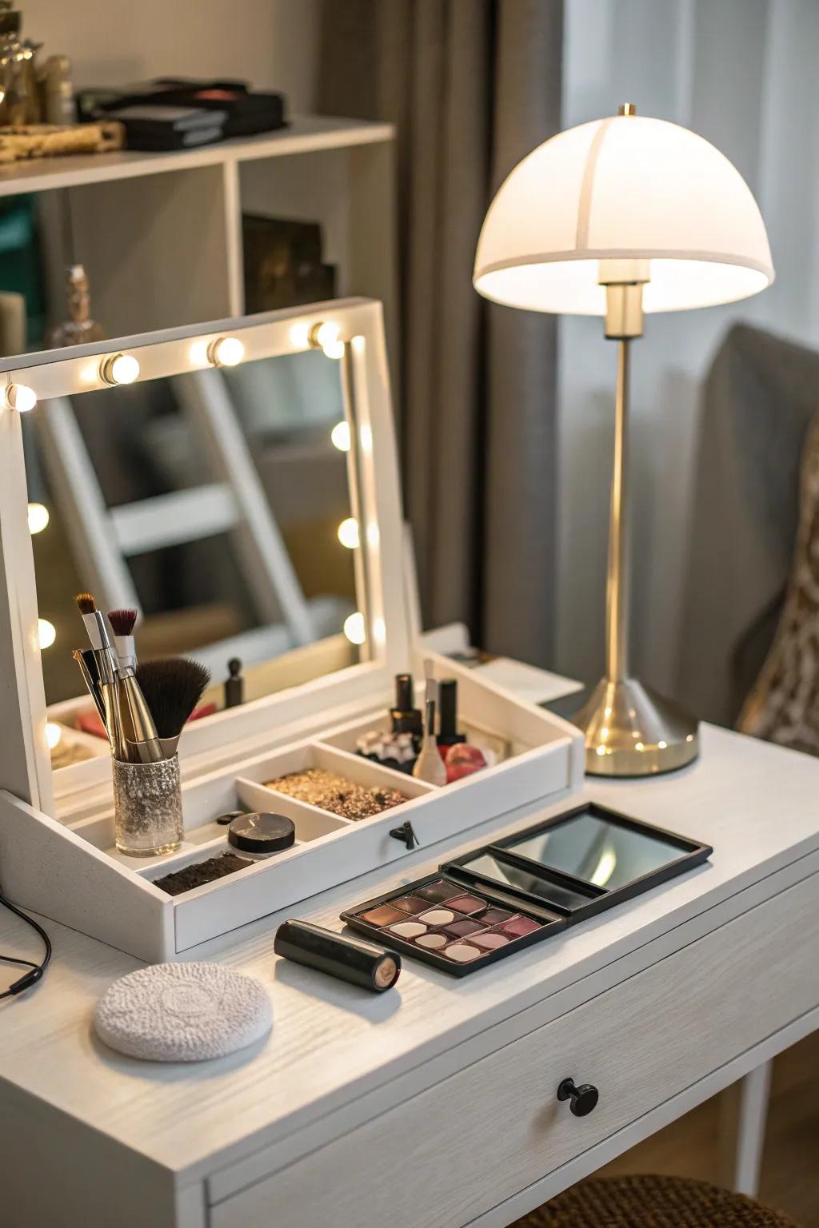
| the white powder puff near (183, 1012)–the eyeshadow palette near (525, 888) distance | 0.27 m |
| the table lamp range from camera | 1.55 m |
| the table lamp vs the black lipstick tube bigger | the table lamp |
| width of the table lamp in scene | 0.19 m |
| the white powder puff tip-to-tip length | 0.10 m |
